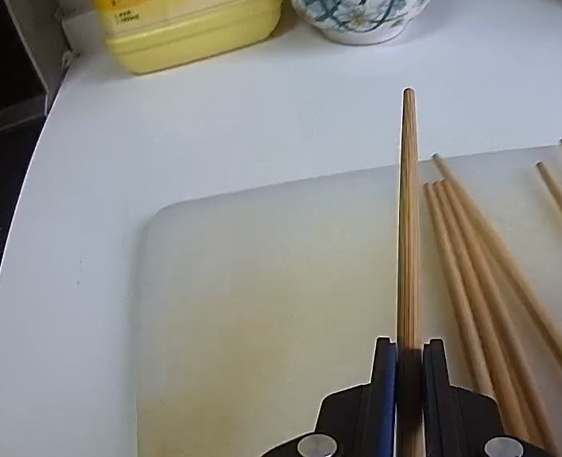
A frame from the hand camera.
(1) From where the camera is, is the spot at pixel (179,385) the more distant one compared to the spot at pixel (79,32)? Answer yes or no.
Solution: no
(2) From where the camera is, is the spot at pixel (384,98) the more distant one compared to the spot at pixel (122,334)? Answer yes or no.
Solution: yes
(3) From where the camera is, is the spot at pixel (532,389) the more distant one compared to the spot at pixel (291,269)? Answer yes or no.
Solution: no
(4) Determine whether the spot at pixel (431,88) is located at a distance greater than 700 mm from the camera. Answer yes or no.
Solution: no
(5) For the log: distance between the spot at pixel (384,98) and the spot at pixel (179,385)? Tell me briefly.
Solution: Looks like 207 mm.
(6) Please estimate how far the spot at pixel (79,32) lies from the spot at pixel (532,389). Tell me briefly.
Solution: 435 mm
